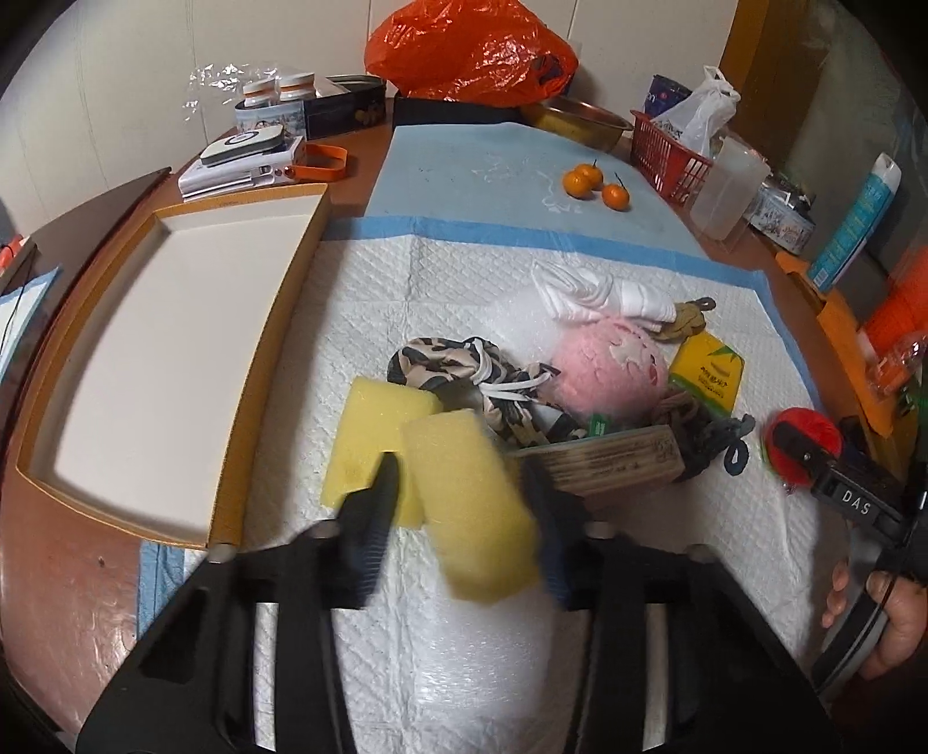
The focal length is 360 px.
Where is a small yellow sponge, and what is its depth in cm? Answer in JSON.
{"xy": [481, 527], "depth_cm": 9.1}
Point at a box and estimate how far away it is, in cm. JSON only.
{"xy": [201, 333], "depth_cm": 19.8}
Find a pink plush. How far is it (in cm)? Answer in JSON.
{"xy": [613, 370], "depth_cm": 16.9}
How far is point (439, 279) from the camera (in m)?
0.250
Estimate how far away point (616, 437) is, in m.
0.139
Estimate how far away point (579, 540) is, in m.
0.073
